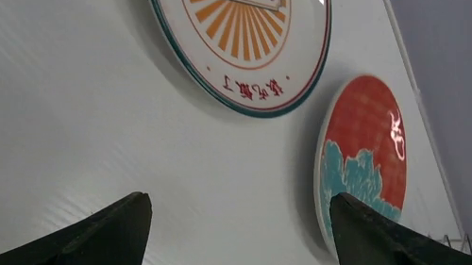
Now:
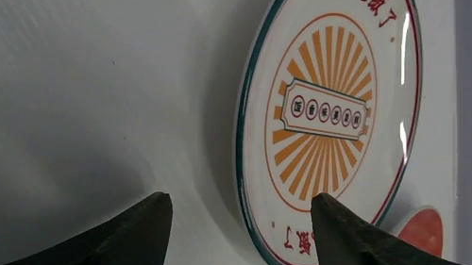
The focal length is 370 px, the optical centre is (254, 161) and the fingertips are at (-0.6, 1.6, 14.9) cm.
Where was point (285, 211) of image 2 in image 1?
[219, 62]
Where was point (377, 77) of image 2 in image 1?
out of view
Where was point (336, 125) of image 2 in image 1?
out of view
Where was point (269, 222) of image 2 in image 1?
[205, 66]
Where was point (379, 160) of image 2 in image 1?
[304, 30]
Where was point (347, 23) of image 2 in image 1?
out of view
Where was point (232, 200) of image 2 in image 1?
[164, 45]
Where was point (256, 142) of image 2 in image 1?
out of view
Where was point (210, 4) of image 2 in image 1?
out of view
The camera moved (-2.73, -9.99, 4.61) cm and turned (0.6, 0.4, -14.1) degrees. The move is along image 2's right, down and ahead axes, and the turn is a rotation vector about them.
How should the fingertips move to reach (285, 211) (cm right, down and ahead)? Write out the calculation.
Match in image 1: (219, 62)
Lens distortion: small
With the camera's turn undone = (219, 62) rotated by (-0.6, -0.4, 14.1) degrees = (241, 60)
Disparity in y = 60 − 211 = -151 px
Pixels from centre = 60 − 161 = -101 px
Depth = (focal length × move down − pixels from centre × move ahead) ÷ disparity = (370 × (-9.99) − (-101) × 4.61) ÷ (-151) = (-3696.3 − (-465.61)) ÷ (-151) = -3230.69 ÷ (-151) = 21.4 cm
Right of the camera = (x − centre x) × depth ÷ focal length = (285 − 254) × 21.4 ÷ 370 = 1.8 cm
Down from the camera = (y − centre y) × depth ÷ focal length = (211 − 161) × 21.4 ÷ 370 = 2.9 cm
Offset = (right, down, depth) − fingertips = (1.8, 2.9, 21.4) − (-0.6, 1.6, 14.9) = (2.4, 1.3, 6.5) cm
Is that point where the fingertips would close? no
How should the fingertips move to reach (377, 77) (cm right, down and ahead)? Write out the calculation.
Match in image 1: out of view, so can't triangulate
Depth ≈ 26.5 cm
Right of the camera = (x − centre x) × depth ÷ focal length = (377 − 254) × 26.5 ÷ 370 = 8.8 cm
Down from the camera = (y − centre y) × depth ÷ focal length = (77 − 161) × 26.5 ÷ 370 = -6.0 cm
Offset = (right, down, depth) − fingertips = (8.8, -6.0, 26.5) − (-0.6, 1.6, 14.9) = (9.4, -7.6, 11.6) cm
Is that point where the fingertips would close? no
